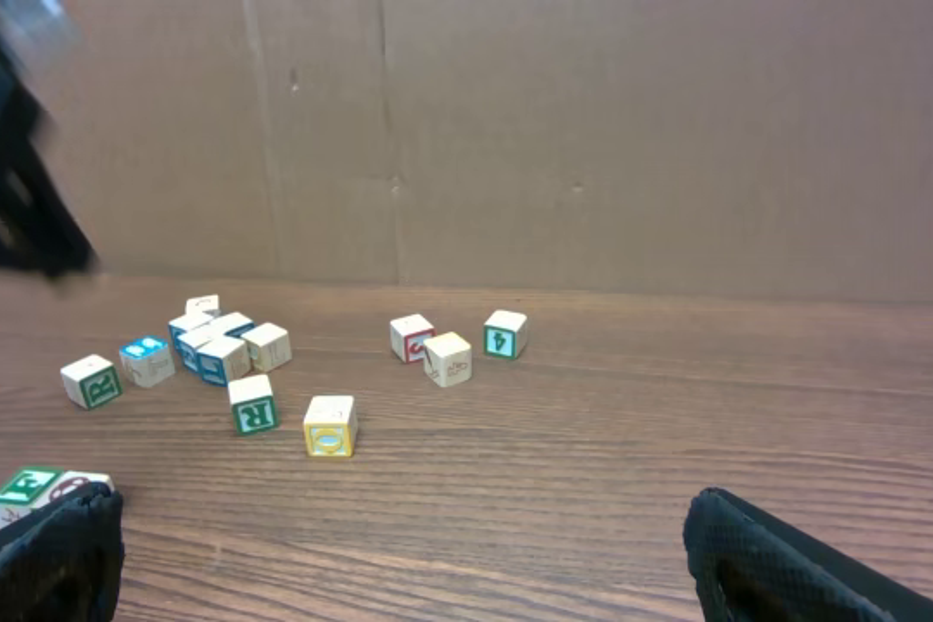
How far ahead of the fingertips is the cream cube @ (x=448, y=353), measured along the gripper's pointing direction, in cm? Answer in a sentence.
Projected onto the approach axis, the distance from the fingertips to the cream cube @ (x=448, y=353) comes to 32.0 cm.
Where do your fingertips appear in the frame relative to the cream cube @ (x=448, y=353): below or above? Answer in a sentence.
The fingertips appear below the cream cube @ (x=448, y=353) in the frame.
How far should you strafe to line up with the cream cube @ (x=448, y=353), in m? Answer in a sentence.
To line the gripper up with the cream cube @ (x=448, y=353), it needs to move 0.022 m to the right.
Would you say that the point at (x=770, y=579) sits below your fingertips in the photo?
Yes.
